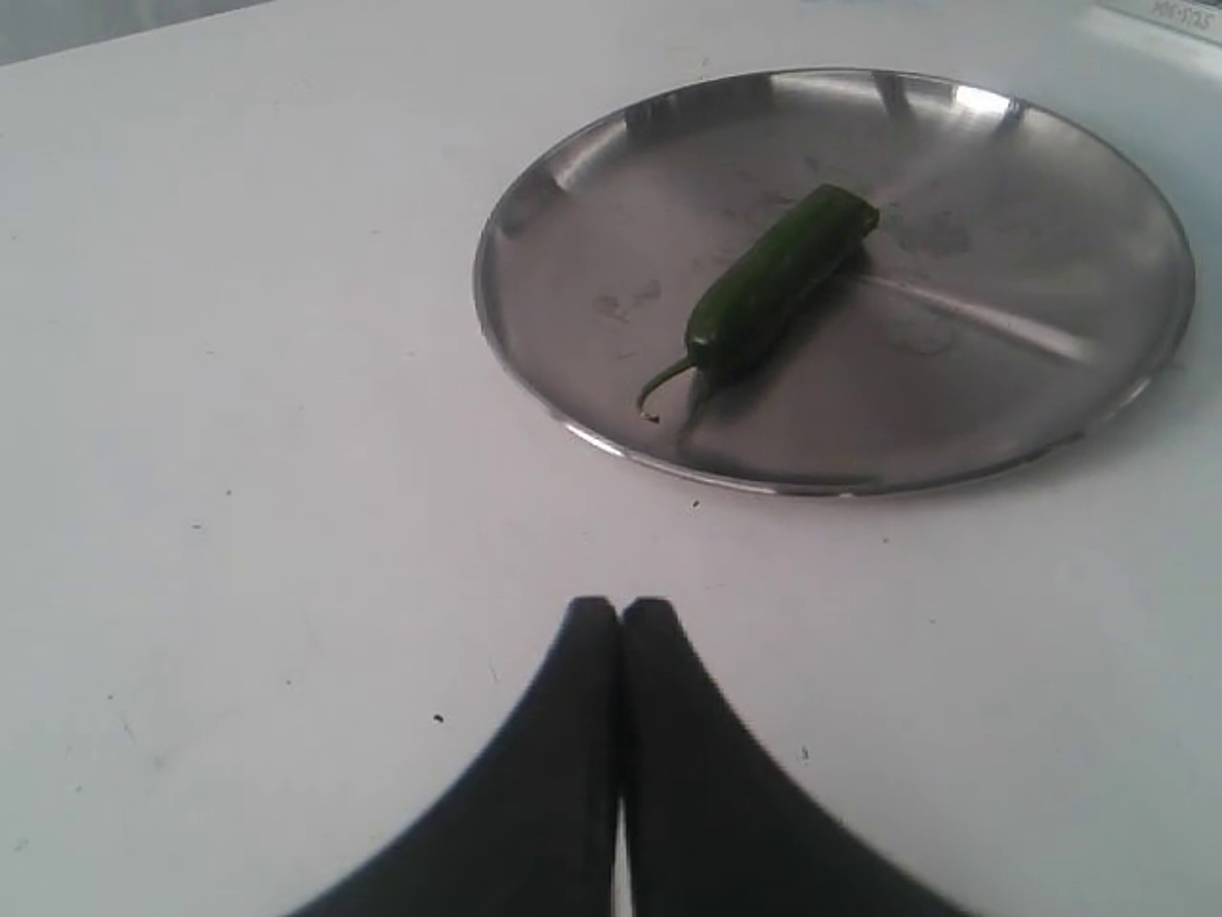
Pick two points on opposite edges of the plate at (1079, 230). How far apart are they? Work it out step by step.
Physical size ~ 26.2 cm
Opposite edges: (474, 282), (1194, 282)
Apparent size = 1194 - 474 = 720 px
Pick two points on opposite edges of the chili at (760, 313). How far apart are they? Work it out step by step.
Physical size ~ 3.2 cm
Opposite edges: (719, 278), (784, 334)
Apparent size = sqrt((784 - 719)**2 + (334 - 278)**2) = 86 px
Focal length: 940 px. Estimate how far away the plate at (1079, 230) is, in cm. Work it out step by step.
Distance = focal length * physical size / apparent size = 940 * 26.2 / 720 = 34.2 cm
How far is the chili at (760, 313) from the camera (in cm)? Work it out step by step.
Distance = focal length * physical size / apparent size = 940 * 3.2 / 86 = 35.0 cm
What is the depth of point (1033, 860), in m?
0.212
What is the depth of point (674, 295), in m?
0.373
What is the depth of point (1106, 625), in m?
0.253
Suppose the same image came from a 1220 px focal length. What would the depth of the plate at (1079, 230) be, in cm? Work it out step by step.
Distance = focal length * physical size / apparent size = 1220 * 26.2 / 720 = 44.4 cm
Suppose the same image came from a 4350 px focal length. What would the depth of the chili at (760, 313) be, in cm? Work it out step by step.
Distance = focal length * physical size / apparent size = 4350 * 3.2 / 86 = 161.9 cm
